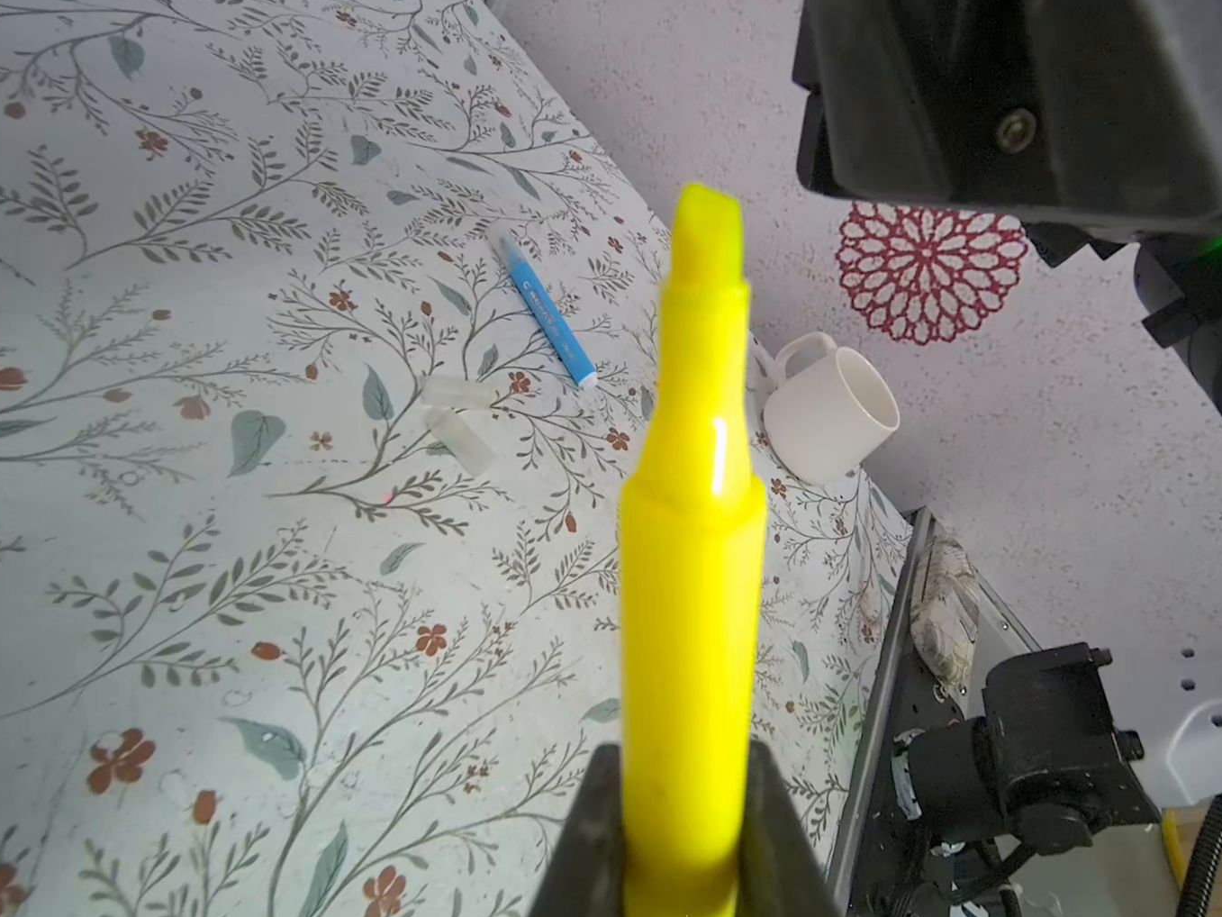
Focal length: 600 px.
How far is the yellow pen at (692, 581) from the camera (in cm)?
6.0
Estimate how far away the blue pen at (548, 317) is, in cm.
41.0
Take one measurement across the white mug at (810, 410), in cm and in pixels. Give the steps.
Actual size ≈ 11.8 cm
Endpoints: (765, 425), (887, 386)
Apparent size = √((887 - 765)² + (425 - 386)²) = 128 px
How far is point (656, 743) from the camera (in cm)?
6.4
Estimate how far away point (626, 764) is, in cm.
6.8
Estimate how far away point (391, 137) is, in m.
0.41
